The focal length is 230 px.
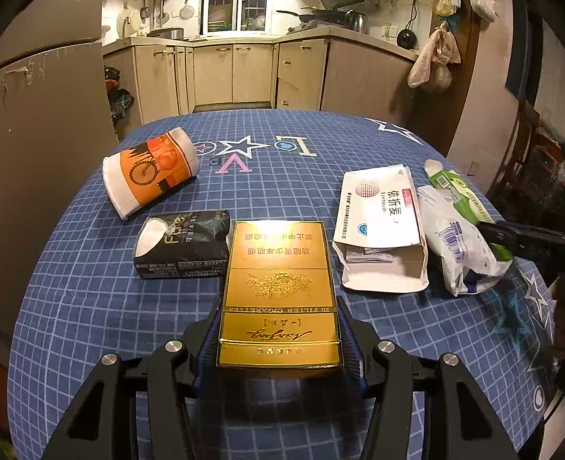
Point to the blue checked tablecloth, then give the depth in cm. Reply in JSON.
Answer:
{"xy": [91, 286], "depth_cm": 12.1}

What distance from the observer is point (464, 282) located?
13.6cm

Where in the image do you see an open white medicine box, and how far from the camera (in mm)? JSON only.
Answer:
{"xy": [381, 228], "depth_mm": 152}

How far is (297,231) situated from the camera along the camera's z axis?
0.134m

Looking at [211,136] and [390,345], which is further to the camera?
[211,136]

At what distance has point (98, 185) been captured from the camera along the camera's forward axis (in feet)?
0.686

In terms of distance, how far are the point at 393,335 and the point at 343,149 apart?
0.248m

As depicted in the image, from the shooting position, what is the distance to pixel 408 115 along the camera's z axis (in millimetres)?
998

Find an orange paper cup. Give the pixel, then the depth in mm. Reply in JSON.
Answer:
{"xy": [151, 172], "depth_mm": 167}

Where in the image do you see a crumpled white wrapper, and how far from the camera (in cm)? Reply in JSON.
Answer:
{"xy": [457, 244], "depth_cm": 13.1}

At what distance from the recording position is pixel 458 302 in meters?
0.134

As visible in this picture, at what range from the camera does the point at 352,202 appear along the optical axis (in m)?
0.180

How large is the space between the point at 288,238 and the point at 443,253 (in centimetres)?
10.7

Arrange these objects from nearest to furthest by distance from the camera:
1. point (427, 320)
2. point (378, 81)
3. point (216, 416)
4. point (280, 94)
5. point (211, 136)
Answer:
point (216, 416) < point (427, 320) < point (211, 136) < point (378, 81) < point (280, 94)

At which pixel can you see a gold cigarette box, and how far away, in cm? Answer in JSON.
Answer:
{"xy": [279, 270], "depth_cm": 11.6}

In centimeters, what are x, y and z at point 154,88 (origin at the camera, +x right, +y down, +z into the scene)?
(-63.8, -72.8, 87.9)

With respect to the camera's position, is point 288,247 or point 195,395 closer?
point 195,395

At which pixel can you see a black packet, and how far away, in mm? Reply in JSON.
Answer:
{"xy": [183, 244], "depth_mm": 131}

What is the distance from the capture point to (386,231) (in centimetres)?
14.9

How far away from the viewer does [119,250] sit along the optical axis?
0.483 feet

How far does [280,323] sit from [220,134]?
11.45 inches

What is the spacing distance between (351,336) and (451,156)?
1.194 meters

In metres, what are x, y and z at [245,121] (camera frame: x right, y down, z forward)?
(-0.060, -0.178, 0.350)
